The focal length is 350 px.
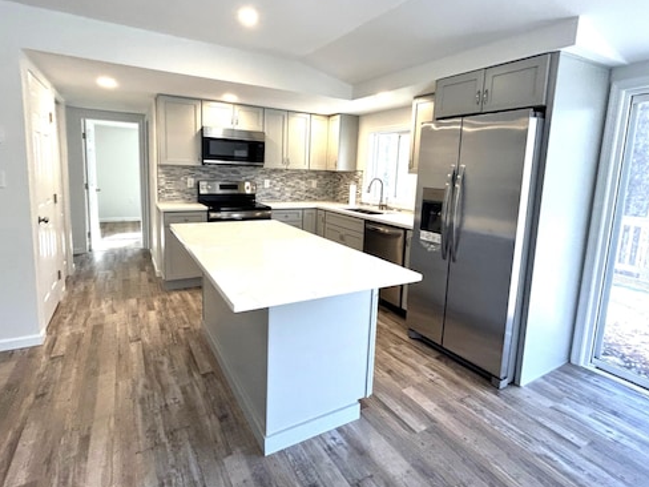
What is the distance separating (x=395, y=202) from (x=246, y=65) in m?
2.35

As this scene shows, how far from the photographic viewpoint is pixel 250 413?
198 cm

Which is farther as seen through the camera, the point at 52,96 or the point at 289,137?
the point at 289,137

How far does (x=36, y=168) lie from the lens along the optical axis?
2667 millimetres

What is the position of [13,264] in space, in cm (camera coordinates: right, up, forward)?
(-225, -14, 253)

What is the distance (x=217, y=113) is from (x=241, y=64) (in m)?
1.07

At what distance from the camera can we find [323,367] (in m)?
1.91

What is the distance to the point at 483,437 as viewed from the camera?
2027 millimetres

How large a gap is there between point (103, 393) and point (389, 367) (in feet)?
6.13

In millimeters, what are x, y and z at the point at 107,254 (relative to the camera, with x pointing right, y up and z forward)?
(-3308, -152, 5328)

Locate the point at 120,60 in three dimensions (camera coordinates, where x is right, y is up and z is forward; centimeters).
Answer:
(-158, 142, 260)

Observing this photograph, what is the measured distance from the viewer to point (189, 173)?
173 inches

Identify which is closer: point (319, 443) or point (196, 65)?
point (319, 443)

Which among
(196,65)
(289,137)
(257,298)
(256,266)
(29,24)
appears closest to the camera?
(257,298)

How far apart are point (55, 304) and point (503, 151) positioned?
3.99m

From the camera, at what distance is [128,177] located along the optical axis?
8.12 meters

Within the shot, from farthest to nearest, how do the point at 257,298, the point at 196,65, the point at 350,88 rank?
the point at 350,88 > the point at 196,65 > the point at 257,298

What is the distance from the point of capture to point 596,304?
274 cm

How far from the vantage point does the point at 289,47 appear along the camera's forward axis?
9.92 feet

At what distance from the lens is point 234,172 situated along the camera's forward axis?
464cm

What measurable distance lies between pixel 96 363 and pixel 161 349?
0.42m

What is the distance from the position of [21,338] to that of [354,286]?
2640 mm

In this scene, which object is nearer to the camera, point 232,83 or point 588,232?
point 588,232
